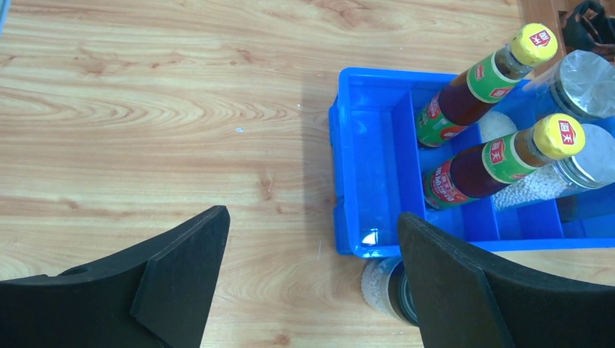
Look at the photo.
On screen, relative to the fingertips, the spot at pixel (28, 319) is lower.
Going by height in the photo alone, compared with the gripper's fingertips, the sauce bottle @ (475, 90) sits higher.
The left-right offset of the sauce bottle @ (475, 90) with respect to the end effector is 15.0cm to the right.
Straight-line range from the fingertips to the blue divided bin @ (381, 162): 27.2cm.
